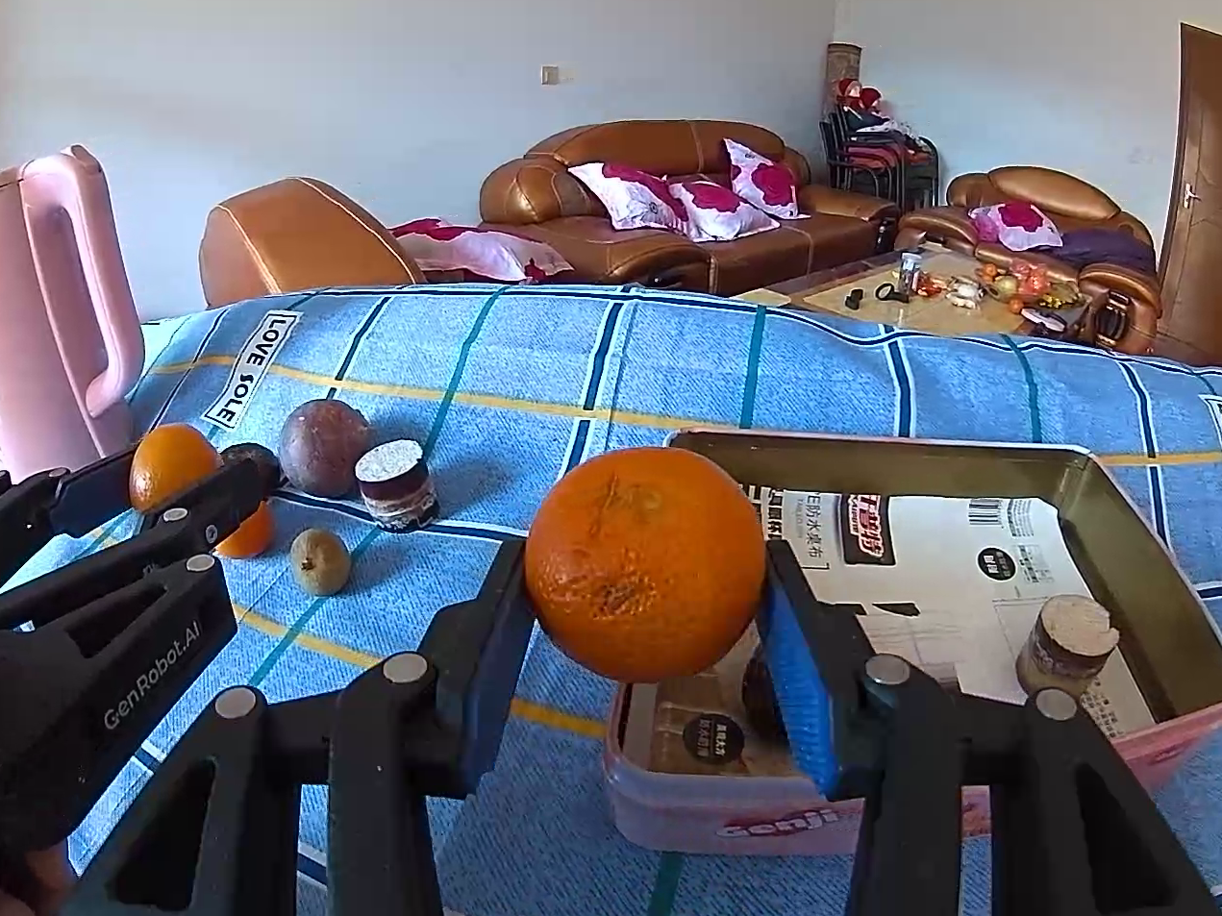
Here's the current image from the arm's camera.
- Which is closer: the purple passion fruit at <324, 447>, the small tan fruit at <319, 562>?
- The small tan fruit
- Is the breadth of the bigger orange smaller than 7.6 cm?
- Yes
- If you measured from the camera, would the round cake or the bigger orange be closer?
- The bigger orange
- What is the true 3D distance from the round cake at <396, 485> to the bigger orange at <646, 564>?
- 18.1 cm
